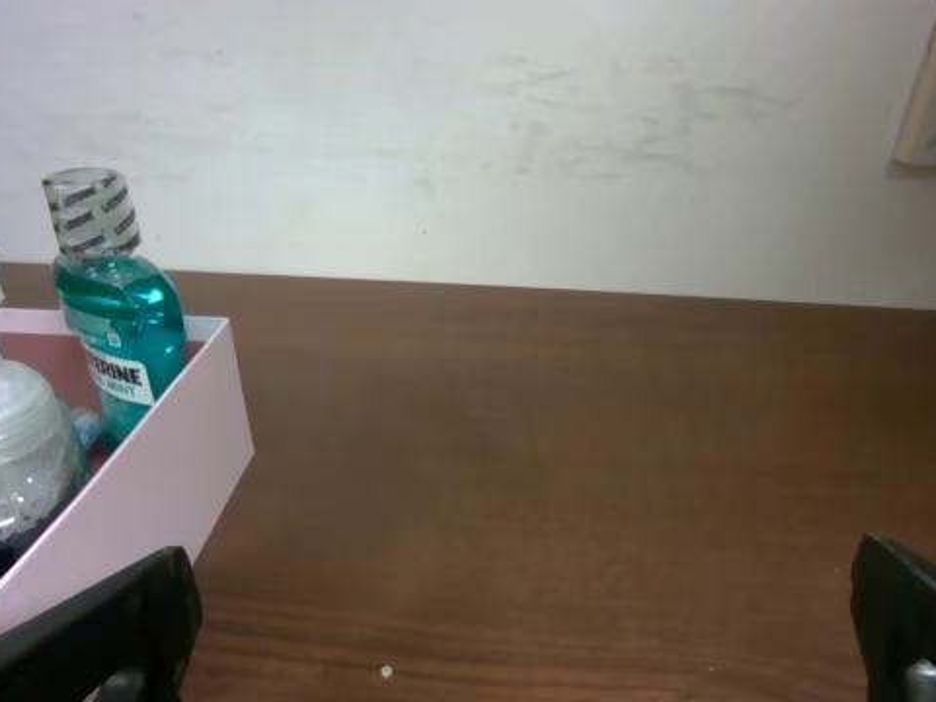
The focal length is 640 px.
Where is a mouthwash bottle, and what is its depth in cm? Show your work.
Location: (114, 291)
Endpoints: (64, 317), (172, 283)
Size in pixels = √((172 − 64)² + (317 − 283)²) = 113 px
True size ≈ 5.4 cm
Depth = focal length × true size ÷ size in pixels = 640 × 5.4 ÷ 113 = 30.6 cm
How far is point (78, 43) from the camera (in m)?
0.538
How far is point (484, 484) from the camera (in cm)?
37.3
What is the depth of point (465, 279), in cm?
63.2
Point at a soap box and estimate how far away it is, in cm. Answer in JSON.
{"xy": [153, 498], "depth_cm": 27.4}
